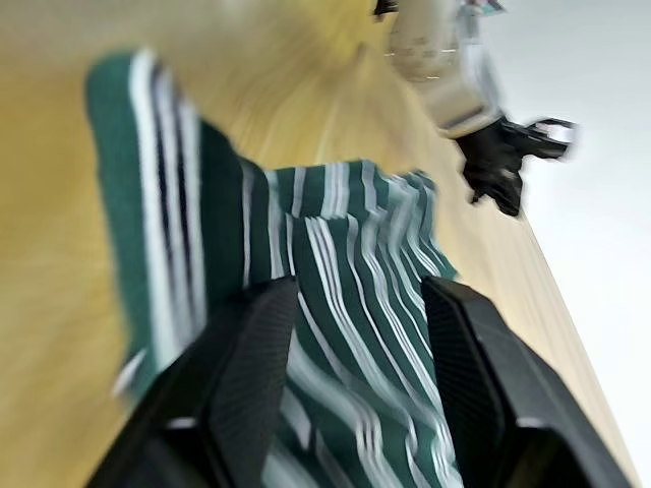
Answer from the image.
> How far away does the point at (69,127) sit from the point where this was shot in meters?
0.10
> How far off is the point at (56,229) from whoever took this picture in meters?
0.09
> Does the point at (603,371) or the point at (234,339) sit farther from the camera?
point at (603,371)
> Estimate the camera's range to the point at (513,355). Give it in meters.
0.06
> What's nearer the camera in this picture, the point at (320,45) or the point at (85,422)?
point at (85,422)
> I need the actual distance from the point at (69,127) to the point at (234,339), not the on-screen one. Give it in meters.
0.10
